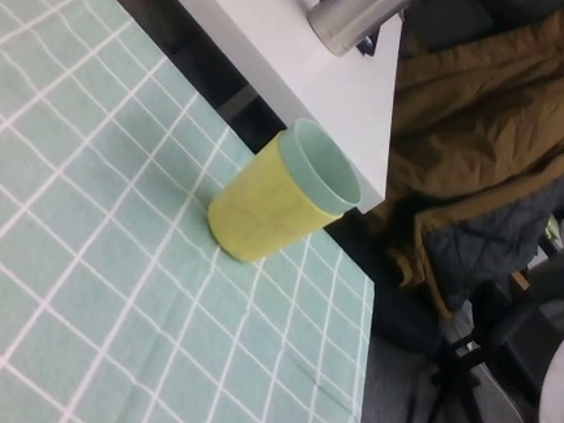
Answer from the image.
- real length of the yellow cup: 0.117 m
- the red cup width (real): not in frame
